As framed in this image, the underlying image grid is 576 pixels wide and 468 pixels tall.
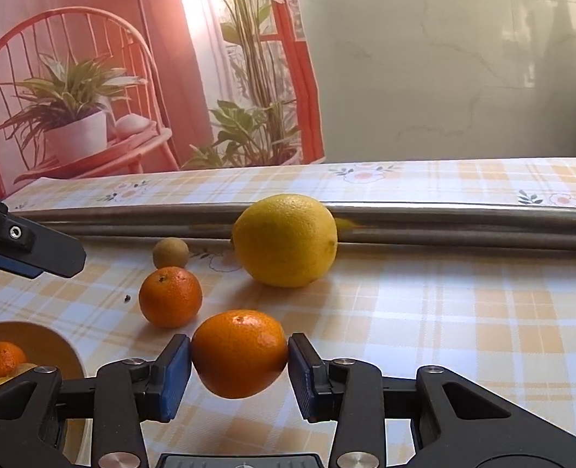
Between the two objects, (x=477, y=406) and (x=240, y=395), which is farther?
(x=240, y=395)

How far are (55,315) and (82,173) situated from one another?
0.621 m

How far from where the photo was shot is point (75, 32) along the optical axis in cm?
68.8

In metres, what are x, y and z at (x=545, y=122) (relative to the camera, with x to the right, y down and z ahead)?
(0.871, -0.375, 1.125)

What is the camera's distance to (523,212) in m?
0.226

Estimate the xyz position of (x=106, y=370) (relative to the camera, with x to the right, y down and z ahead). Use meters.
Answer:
(-0.042, 0.032, 0.085)

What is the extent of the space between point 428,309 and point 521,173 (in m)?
0.221

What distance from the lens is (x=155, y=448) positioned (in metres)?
0.158

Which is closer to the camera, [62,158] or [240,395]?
[240,395]

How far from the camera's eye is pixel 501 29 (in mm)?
1040

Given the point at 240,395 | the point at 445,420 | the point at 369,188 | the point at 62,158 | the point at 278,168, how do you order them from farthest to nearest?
the point at 62,158, the point at 278,168, the point at 369,188, the point at 240,395, the point at 445,420

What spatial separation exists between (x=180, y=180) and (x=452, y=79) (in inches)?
41.77

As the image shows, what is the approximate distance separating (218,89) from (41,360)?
35.12 inches

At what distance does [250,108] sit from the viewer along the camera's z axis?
105.1cm

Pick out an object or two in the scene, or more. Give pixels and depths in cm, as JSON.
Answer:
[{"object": "bowl", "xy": [57, 347], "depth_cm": 18.9}]

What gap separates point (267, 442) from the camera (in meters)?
0.156

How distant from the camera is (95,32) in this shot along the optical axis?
719mm

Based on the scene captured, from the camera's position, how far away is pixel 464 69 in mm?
1143
